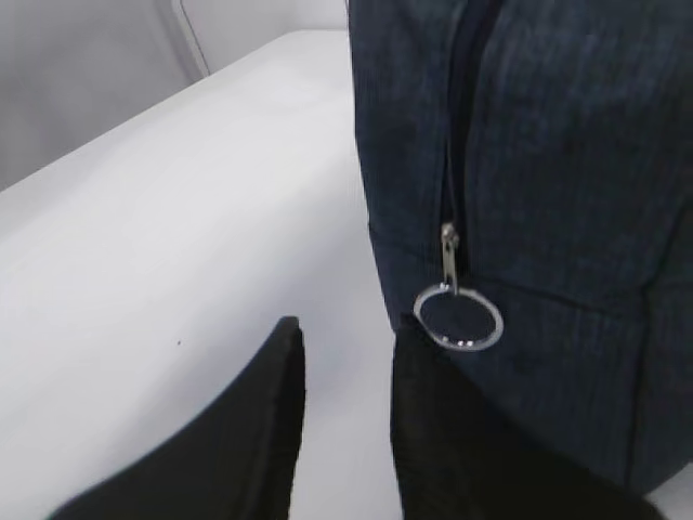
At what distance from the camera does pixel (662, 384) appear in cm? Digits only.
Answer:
14.7
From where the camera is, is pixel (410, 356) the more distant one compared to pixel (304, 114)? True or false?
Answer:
False
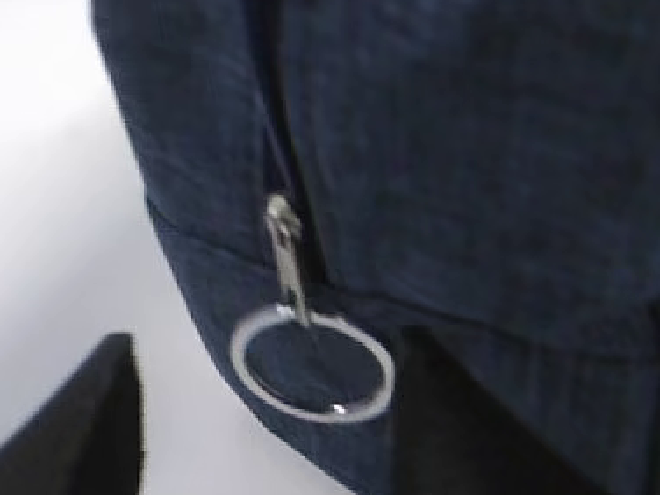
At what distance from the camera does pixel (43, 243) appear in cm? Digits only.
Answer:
31.8
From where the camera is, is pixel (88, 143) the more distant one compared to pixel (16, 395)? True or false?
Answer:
True
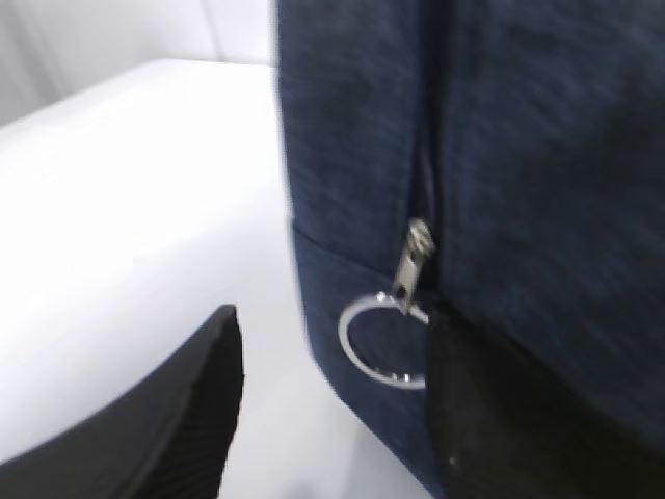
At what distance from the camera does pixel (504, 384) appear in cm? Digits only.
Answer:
8.4
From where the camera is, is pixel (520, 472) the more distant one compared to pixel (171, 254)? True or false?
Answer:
False
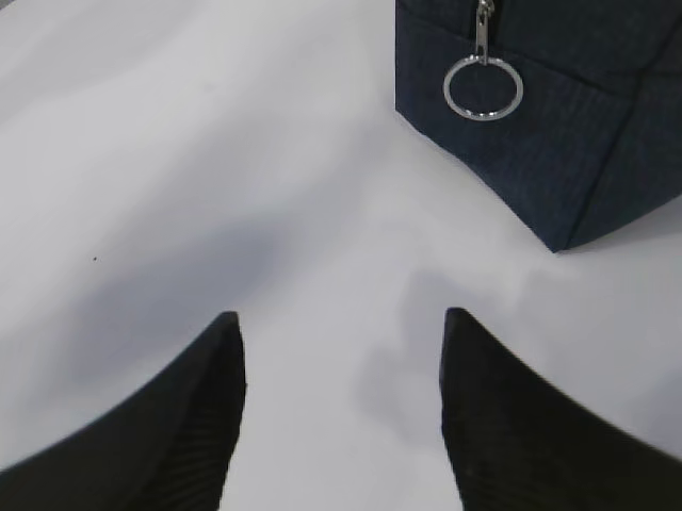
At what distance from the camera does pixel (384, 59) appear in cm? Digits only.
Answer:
35.5
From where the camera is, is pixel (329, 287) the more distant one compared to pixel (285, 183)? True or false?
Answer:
False
